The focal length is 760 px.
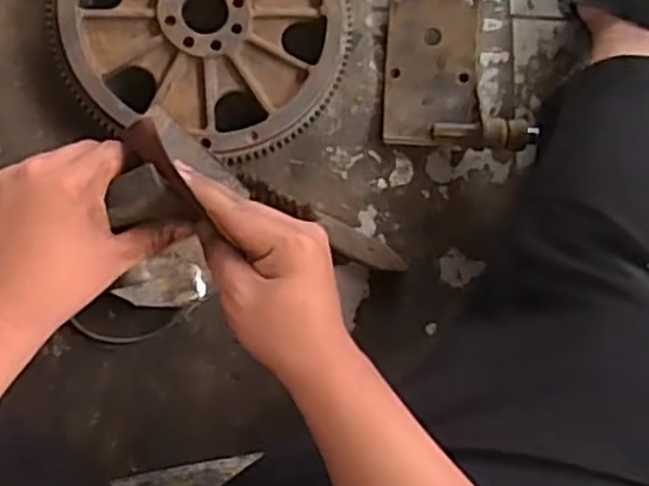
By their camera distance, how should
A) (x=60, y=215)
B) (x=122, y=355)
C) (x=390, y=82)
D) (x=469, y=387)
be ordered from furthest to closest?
1. (x=390, y=82)
2. (x=122, y=355)
3. (x=469, y=387)
4. (x=60, y=215)

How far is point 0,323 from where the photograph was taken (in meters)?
0.419

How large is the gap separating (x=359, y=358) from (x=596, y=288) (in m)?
0.243

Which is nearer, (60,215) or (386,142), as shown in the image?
(60,215)

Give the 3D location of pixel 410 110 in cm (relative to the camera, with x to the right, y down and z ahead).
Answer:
(9.4, -14.7, 85.3)

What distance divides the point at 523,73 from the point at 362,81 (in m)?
0.192

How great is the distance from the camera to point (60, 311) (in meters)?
0.441

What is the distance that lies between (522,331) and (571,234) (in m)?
0.105

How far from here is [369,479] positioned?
0.466 meters

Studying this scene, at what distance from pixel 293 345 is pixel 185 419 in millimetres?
375

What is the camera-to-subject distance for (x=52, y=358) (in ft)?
2.478

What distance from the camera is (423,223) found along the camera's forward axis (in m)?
0.869

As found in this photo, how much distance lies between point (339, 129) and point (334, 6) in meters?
0.132

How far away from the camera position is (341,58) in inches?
32.27

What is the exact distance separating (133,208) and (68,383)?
0.365 meters

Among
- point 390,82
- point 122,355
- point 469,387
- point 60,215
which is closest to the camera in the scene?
point 60,215

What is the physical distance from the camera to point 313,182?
0.842 metres

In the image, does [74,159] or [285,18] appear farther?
[285,18]

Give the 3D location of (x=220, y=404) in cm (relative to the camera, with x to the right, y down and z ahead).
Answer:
(-11.2, 17.2, 80.9)

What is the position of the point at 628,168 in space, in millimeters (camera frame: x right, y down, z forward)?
(287, -72, 757)

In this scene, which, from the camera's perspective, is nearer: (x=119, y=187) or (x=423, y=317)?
(x=119, y=187)

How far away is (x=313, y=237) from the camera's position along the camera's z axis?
475 mm

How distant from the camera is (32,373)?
0.746m
